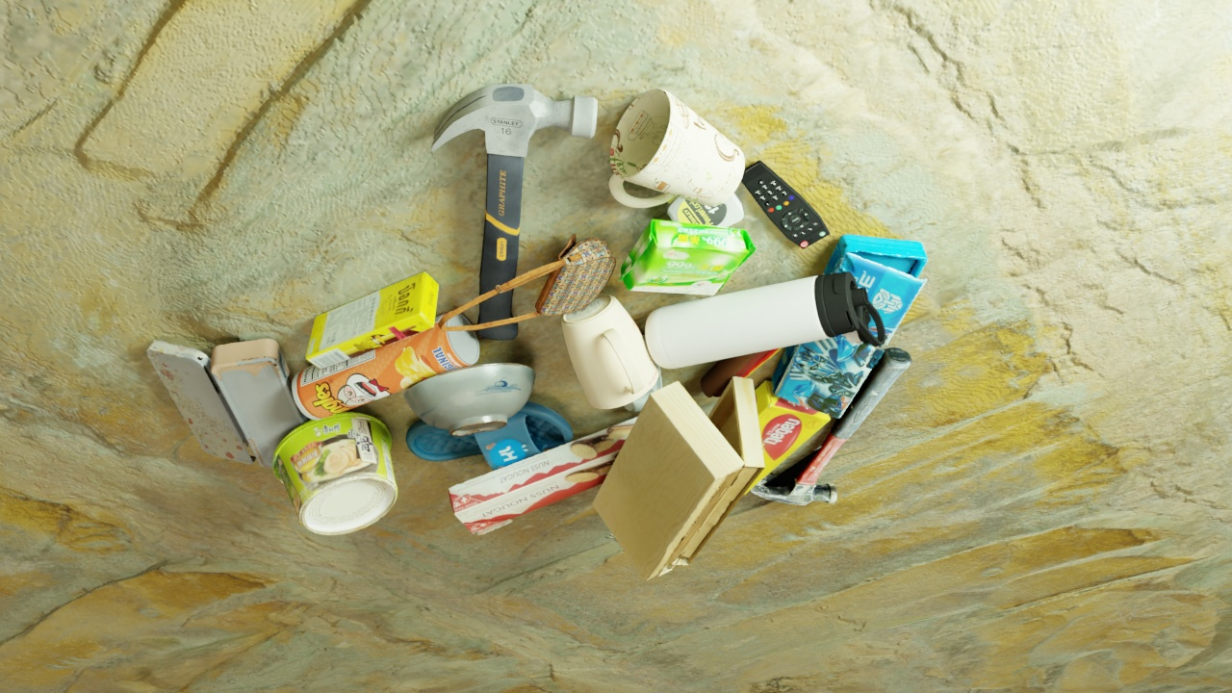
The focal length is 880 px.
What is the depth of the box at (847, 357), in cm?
96.9
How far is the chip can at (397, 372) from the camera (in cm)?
98.6
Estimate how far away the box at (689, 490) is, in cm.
105.1
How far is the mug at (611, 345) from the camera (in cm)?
93.6
